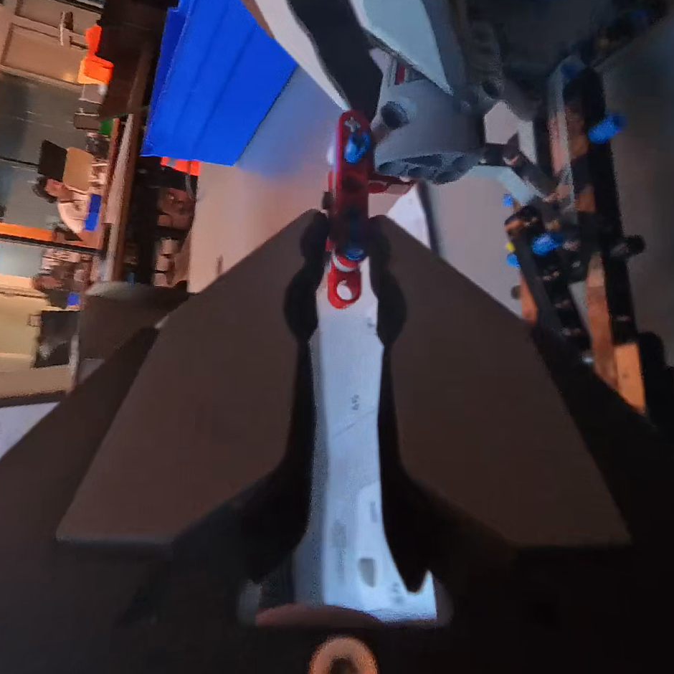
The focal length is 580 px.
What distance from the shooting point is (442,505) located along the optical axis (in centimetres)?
7.0

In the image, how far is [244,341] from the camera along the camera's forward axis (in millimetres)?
93

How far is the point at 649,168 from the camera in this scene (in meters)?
0.169

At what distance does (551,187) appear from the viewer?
5.84 inches

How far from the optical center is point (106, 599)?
6.3cm

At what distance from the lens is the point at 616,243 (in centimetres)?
13.7

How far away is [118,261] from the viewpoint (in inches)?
76.89

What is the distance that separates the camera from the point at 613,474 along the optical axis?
7.3 centimetres

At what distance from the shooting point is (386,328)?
10.6 cm
